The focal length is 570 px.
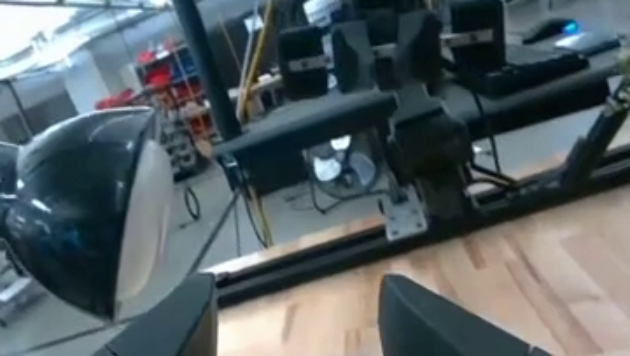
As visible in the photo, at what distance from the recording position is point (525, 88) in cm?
104.9

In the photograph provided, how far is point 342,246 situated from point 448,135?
205 mm

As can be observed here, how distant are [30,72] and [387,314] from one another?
5.493 meters

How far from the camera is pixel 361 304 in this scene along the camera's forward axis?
63.0cm

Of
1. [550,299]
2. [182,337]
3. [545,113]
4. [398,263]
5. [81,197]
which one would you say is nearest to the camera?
[182,337]

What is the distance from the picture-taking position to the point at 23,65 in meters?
4.919

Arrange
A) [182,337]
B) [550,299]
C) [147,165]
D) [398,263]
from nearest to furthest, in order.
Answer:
[182,337], [147,165], [550,299], [398,263]

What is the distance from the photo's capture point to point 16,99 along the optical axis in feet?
15.769

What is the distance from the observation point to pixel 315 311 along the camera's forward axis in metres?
0.652

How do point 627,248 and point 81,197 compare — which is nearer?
point 81,197

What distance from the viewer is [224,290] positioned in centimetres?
76.2

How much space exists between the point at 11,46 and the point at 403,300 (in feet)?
18.704

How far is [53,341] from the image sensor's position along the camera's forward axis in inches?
131.08

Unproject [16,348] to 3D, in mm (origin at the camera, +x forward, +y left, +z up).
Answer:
(3458, 1951, -1112)

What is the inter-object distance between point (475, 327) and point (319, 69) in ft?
1.504

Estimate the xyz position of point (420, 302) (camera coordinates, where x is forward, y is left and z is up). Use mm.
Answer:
(93, -17, -20)

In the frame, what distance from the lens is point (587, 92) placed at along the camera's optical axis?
3.325ft

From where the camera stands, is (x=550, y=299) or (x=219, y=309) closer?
(x=550, y=299)

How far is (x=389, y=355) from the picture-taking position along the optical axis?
0.100 meters

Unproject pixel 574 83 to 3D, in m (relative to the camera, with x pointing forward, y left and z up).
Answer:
(1.017, -0.434, 0.158)

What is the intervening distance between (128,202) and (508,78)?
2.928 feet

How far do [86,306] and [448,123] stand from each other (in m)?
0.491

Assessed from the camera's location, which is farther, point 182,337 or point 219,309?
point 219,309
